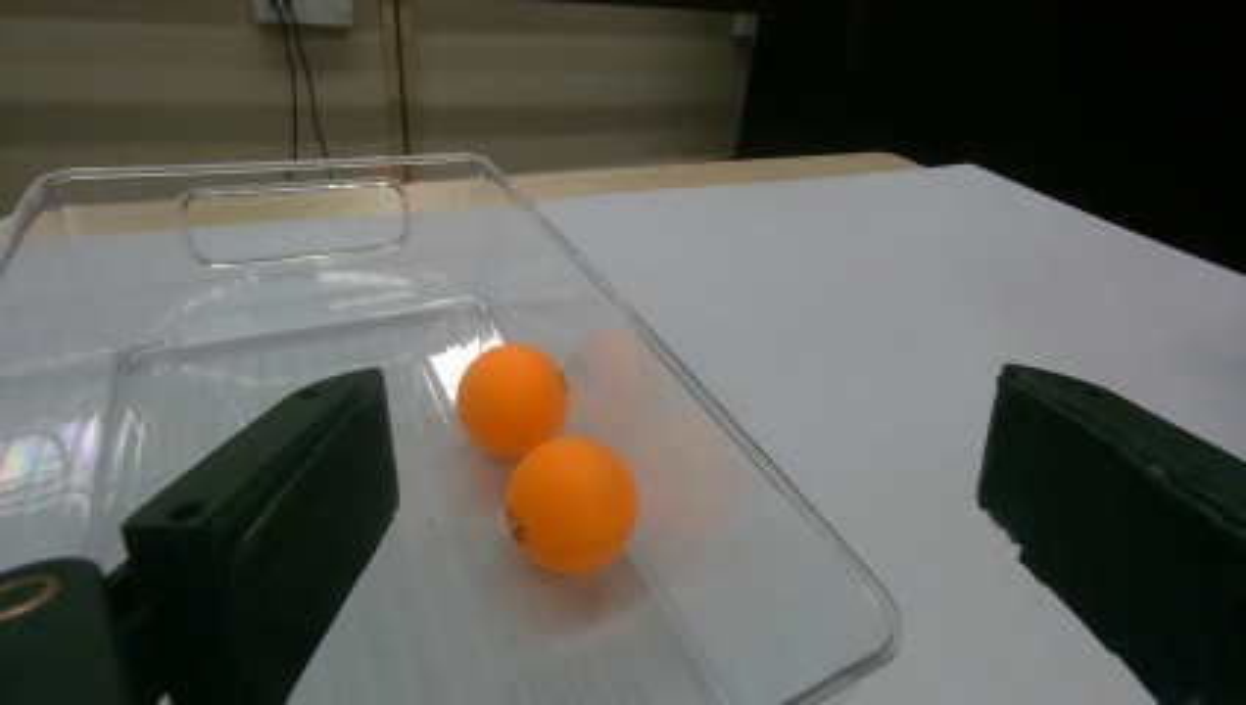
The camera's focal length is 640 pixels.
- What does the orange ball at (574, 497) measure across (centimetres)? Number only.
= 3.8
- The tray at (218, 283) to the orange ball at (574, 497), how far (centimetres)? Number only.
= 22.1
